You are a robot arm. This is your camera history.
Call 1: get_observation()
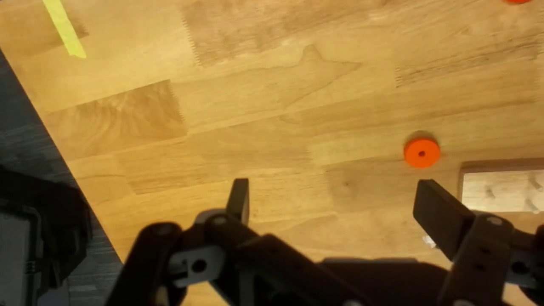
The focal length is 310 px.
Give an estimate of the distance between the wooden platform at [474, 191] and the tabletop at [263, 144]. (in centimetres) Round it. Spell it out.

twenty-six centimetres

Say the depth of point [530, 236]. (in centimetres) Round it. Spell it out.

eleven centimetres

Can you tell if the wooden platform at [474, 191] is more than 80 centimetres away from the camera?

no

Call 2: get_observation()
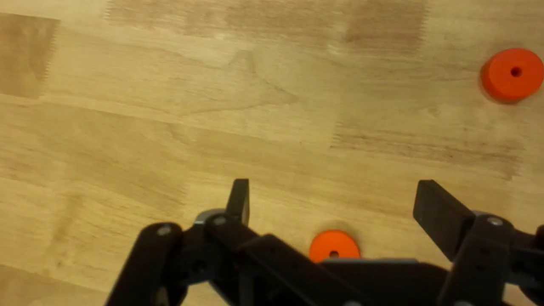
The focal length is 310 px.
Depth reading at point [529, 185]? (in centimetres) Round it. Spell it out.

twenty-two centimetres

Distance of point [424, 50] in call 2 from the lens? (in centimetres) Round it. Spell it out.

twenty-four centimetres

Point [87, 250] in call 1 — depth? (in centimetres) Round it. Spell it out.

one hundred seventy-four centimetres

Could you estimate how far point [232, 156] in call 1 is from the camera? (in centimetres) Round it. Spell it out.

forty-two centimetres

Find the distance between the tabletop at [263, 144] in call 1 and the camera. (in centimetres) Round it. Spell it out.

forty-one centimetres

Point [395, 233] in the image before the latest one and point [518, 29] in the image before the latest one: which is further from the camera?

point [395, 233] in the image before the latest one

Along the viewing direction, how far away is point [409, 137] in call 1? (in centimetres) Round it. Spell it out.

thirty-six centimetres

